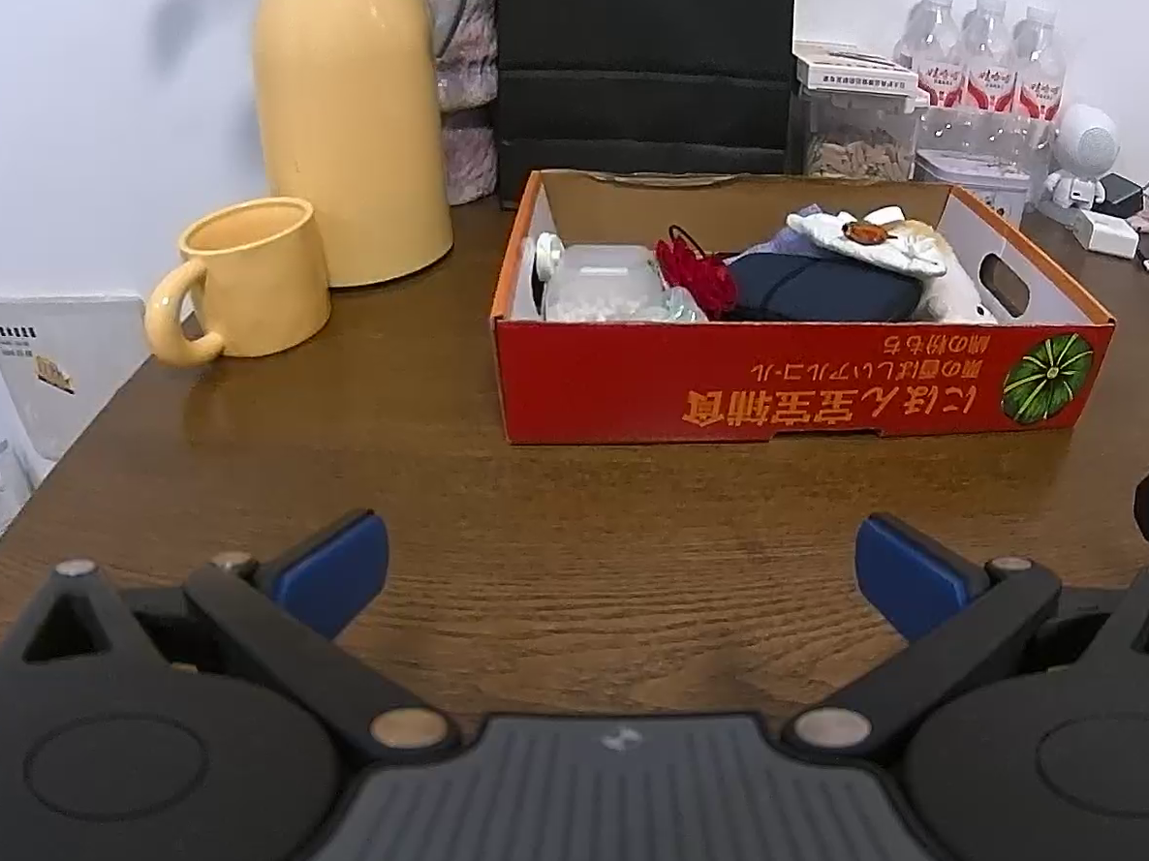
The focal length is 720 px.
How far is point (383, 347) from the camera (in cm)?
44.4
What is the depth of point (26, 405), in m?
0.952
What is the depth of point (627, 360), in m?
0.330
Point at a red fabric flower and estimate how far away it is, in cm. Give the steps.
Position in the image: (683, 262)
Endpoints: (657, 242), (735, 304)
Apparent span = √((735 - 657)² + (304 - 242)²) = 100 px
Real span ≈ 5.7 cm
Distance from the camera = focal length × real span / apparent span = 720 × 5.7 / 100 = 41.0 cm
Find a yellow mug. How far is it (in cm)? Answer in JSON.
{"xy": [253, 275], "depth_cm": 40.3}
